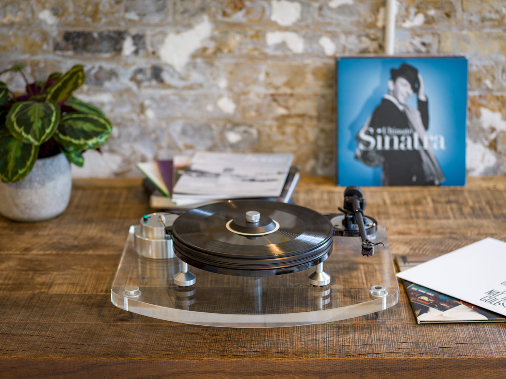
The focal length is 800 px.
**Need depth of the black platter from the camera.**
1.40 meters

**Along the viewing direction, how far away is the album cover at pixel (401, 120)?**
2.01 meters

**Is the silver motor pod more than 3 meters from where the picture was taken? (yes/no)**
No

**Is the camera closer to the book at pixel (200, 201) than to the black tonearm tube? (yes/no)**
No

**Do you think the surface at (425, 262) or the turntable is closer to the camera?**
The turntable

